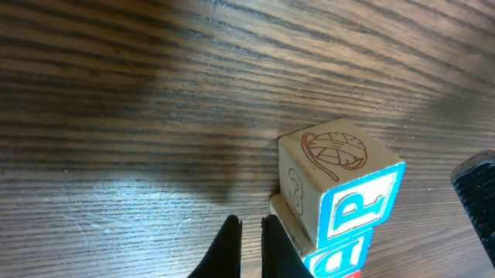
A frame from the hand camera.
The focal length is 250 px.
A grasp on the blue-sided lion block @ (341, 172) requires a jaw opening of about 4.3 cm.
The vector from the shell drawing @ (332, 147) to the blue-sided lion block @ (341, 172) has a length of 1.2 cm.
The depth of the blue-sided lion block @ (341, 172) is 7.5 cm.
